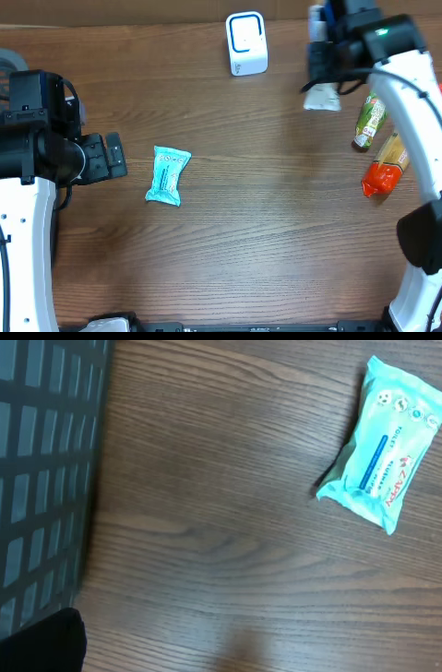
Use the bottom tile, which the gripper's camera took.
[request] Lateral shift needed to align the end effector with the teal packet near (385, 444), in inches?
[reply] The left/right displacement of the teal packet near (385, 444) relative to the tool tip is 3.6 inches to the right.
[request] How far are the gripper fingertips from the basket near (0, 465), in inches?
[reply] The basket near (0, 465) is located 6.4 inches from the end effector's fingertips.
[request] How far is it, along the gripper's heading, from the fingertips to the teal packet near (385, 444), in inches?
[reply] The teal packet near (385, 444) lies ahead of the gripper tips, along the gripper axis, by 8.7 inches.
